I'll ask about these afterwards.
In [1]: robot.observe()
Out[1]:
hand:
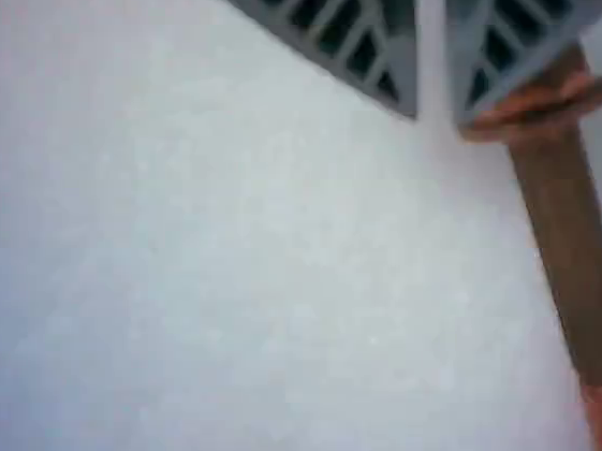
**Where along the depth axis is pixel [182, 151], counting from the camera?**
In camera coordinates, pixel [182, 151] has a depth of 0.156 m.

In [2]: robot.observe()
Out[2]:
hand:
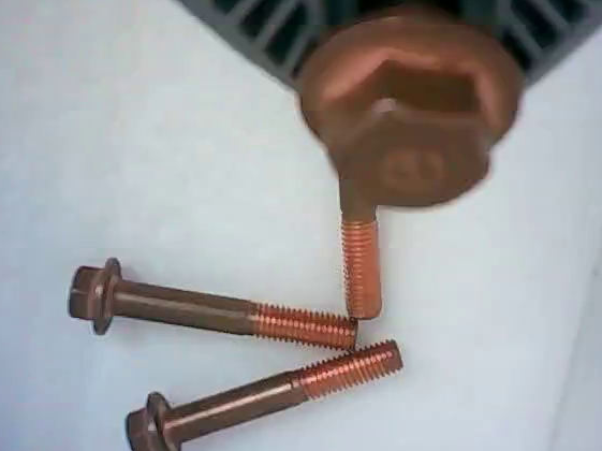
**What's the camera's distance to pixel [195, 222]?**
Looking through the camera, pixel [195, 222] is about 0.266 m away.

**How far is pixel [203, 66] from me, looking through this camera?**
In this image, the depth of pixel [203, 66] is roughly 0.271 m.

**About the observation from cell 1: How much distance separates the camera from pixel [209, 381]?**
Pixel [209, 381] sits 0.152 m from the camera.

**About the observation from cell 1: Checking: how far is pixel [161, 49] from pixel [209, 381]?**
A string stretched from pixel [161, 49] to pixel [209, 381] would measure 0.108 m.

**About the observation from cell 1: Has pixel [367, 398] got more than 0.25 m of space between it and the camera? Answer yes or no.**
no

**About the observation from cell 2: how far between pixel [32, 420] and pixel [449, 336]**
Pixel [449, 336] lies at a distance from pixel [32, 420] of about 0.223 m.

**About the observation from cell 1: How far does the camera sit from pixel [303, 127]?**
The depth at pixel [303, 127] is 0.159 m.

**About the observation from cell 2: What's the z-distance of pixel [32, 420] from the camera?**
The camera's distance to pixel [32, 420] comes out to 0.246 m.

